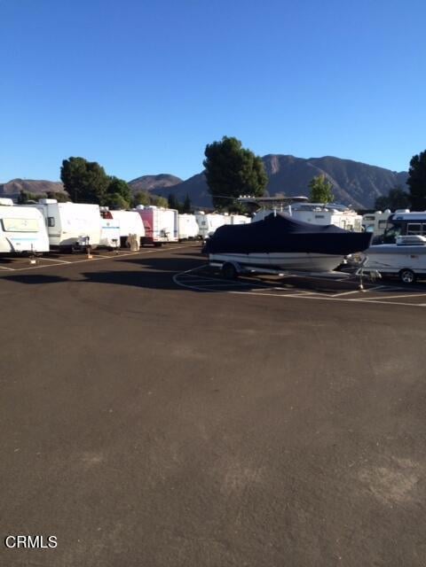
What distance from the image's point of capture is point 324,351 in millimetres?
7480

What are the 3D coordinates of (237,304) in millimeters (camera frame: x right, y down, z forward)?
(633, 541, 12234)

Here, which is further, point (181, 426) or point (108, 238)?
point (108, 238)

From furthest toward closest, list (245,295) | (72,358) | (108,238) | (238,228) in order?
(108,238)
(238,228)
(245,295)
(72,358)

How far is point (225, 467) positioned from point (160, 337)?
15.2 feet

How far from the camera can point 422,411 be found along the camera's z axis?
509 centimetres

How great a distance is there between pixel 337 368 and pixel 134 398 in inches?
113

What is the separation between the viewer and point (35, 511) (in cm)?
327

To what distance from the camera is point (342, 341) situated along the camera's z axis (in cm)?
813

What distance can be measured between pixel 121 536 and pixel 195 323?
664 centimetres

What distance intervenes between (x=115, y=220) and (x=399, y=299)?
20598mm

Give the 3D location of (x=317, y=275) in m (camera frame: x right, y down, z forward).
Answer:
(3.39, -0.25, 15.34)

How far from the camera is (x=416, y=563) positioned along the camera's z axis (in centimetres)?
280

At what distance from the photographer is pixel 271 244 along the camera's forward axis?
16203mm

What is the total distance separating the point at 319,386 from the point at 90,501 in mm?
3291

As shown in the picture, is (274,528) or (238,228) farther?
(238,228)

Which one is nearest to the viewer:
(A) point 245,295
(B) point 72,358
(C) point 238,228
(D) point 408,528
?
(D) point 408,528

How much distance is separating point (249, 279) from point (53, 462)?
14.3 metres

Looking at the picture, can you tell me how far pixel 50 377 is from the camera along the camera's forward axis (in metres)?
6.11

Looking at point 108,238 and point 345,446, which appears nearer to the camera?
point 345,446

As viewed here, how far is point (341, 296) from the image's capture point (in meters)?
13.6

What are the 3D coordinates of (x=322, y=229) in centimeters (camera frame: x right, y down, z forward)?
(368, -183, 1582)

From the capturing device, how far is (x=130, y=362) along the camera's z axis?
6781 millimetres
